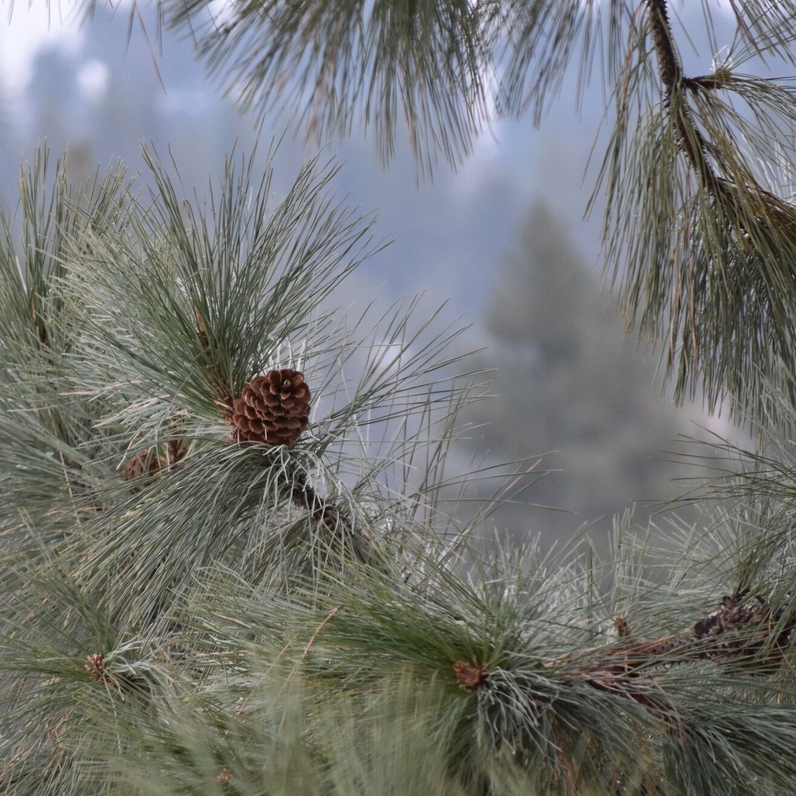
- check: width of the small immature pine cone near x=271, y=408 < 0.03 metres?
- nope
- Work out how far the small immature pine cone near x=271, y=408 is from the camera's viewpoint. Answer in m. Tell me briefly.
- Looks like 1.28 metres.
